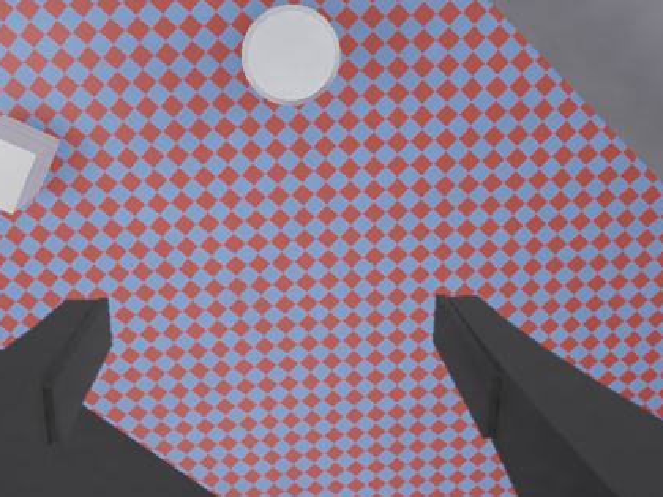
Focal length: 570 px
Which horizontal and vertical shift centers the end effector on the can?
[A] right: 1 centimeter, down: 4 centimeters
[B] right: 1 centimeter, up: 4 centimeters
[B] right: 1 centimeter, up: 4 centimeters
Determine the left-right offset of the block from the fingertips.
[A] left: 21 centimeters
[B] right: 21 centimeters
[A] left: 21 centimeters
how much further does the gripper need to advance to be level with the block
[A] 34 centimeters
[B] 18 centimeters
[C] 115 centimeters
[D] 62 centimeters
[A] 34 centimeters
